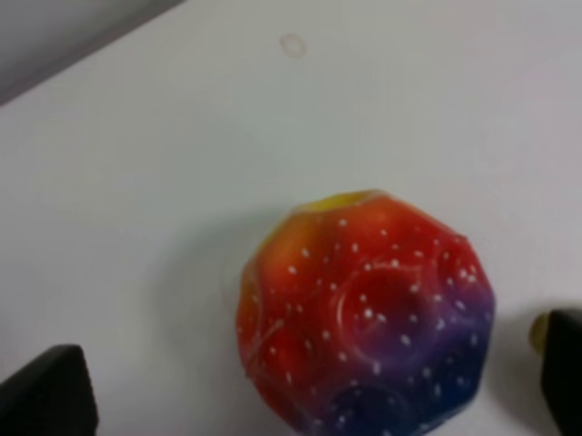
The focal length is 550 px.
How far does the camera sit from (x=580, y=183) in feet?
0.625

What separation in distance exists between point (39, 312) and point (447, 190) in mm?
142

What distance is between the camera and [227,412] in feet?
0.575

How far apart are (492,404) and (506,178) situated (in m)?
0.075

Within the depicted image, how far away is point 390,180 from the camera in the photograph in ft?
0.632

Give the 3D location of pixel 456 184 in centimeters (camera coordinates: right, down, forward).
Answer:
(5.7, -1.0, 19.1)

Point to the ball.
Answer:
(364,313)

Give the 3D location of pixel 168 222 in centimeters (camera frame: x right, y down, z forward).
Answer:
(-4.2, 0.3, 19.1)

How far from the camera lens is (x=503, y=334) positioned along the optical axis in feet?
0.580

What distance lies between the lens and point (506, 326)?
0.178 meters

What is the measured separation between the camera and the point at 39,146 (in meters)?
0.200

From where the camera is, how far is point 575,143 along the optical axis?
0.195 m

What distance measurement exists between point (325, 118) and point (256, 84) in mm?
29

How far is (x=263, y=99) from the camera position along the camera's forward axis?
20.3cm

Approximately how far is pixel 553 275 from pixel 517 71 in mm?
76
